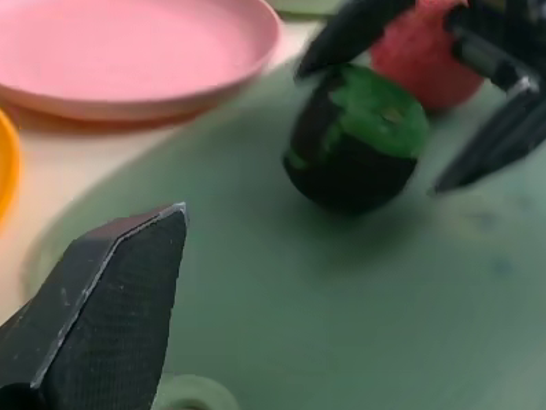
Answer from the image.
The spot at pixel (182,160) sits 26.8 centimeters from the camera.
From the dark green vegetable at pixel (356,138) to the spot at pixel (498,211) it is 9.3 centimeters.
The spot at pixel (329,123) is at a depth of 20.7 centimeters.
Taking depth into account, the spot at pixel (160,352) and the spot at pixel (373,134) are 13.6 centimeters apart.
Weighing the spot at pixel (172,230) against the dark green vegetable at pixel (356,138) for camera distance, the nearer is the spot at pixel (172,230).
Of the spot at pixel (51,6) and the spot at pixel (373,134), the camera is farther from the spot at pixel (51,6).
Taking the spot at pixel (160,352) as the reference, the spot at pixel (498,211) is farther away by 16.0 centimeters.
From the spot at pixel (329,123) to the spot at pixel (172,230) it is 12.2 centimeters.
